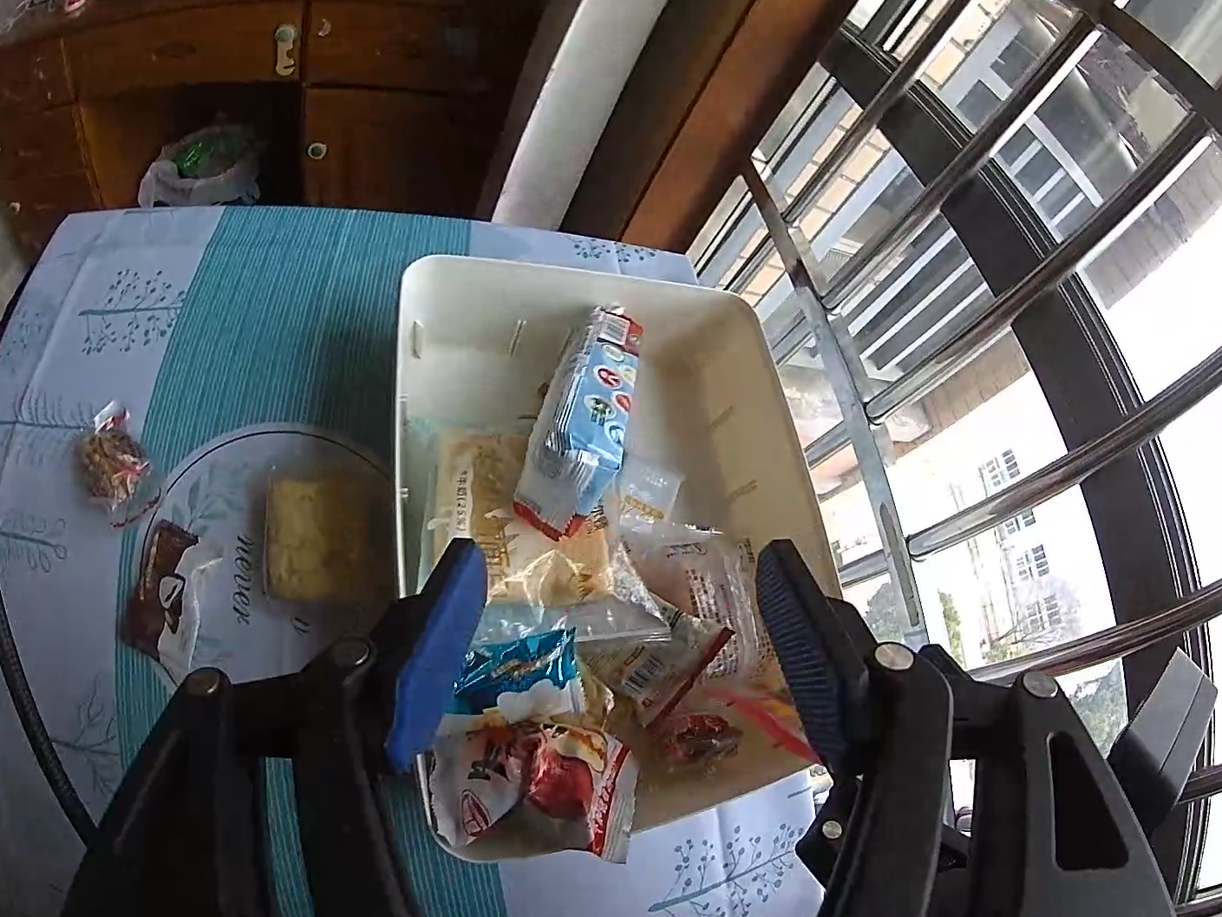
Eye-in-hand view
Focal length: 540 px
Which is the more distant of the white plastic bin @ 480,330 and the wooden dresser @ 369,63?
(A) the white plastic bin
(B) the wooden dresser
B
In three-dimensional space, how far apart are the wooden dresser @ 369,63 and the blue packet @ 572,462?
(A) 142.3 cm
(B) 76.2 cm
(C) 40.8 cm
B
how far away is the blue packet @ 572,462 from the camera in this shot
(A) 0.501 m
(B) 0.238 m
B
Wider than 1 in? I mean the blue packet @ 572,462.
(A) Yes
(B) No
A
